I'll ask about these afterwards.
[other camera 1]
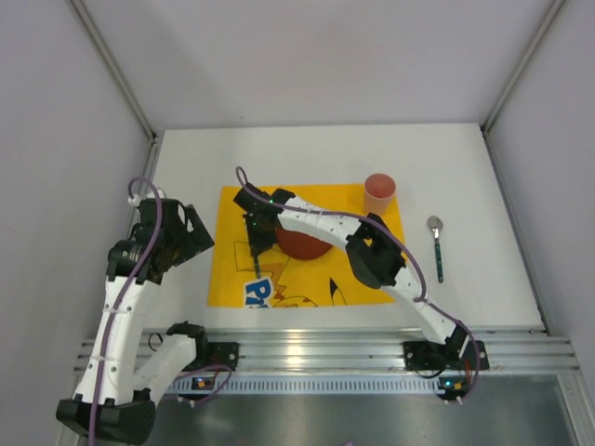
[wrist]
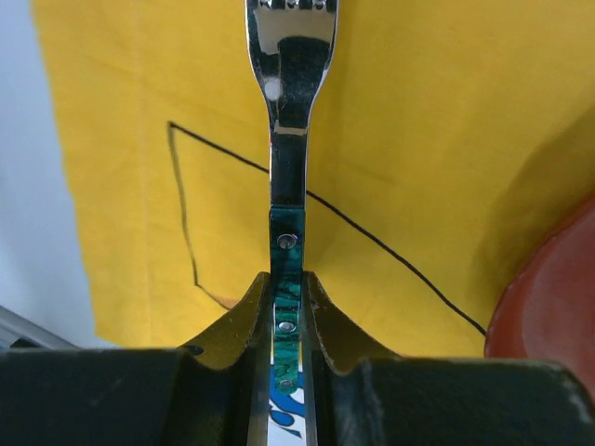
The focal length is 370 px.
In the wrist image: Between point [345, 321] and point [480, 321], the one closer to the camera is point [345, 321].
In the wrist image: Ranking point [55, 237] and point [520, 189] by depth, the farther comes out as point [55, 237].
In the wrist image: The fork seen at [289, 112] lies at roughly 10.0 centimeters from the camera.
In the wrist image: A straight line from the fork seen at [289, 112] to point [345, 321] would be 5.8 centimeters long.
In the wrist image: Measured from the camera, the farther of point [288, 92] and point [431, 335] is point [431, 335].
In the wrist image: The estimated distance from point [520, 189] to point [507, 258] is 2.6 centimeters.
